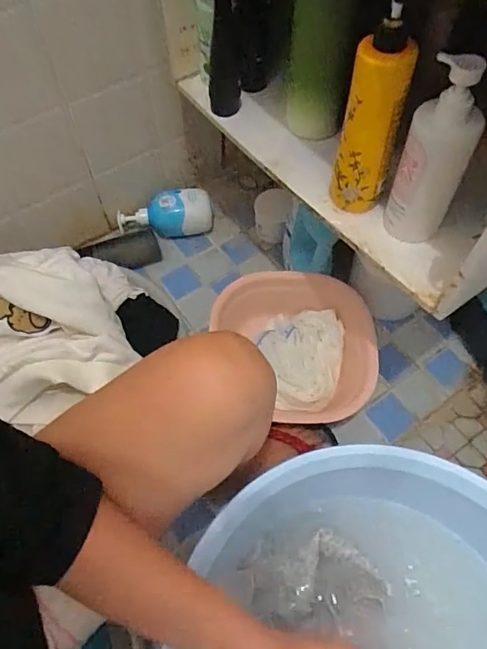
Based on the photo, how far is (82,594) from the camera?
350 millimetres

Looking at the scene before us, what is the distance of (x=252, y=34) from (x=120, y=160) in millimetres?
395

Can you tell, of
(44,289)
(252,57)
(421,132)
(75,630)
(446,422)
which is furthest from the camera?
(446,422)

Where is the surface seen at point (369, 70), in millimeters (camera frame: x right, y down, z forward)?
(120, -244, 450)

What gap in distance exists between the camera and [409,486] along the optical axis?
543mm

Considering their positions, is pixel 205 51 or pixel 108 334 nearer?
pixel 108 334

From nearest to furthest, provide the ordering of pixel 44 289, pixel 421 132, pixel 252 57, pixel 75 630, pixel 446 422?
pixel 75 630
pixel 421 132
pixel 44 289
pixel 252 57
pixel 446 422

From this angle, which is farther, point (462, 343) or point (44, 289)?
point (462, 343)

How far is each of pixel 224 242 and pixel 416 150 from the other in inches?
21.84

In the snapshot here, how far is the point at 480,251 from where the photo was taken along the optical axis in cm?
47.2

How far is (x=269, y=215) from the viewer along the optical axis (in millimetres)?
948

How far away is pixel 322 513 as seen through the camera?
53.5cm

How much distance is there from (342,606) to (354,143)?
0.502 metres

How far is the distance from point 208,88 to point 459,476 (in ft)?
2.094

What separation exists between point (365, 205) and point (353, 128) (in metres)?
0.109

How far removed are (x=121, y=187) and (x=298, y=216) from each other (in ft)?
1.393

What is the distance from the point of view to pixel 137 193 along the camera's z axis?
1024mm

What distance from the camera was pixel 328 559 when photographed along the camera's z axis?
51.3 centimetres

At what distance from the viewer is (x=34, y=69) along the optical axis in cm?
64.7

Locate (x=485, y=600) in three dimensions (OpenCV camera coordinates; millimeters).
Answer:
(253, 289, 497)

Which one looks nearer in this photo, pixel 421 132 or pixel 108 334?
pixel 421 132

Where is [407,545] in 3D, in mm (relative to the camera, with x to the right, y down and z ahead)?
(185, 250, 534)

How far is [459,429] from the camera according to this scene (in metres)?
0.831
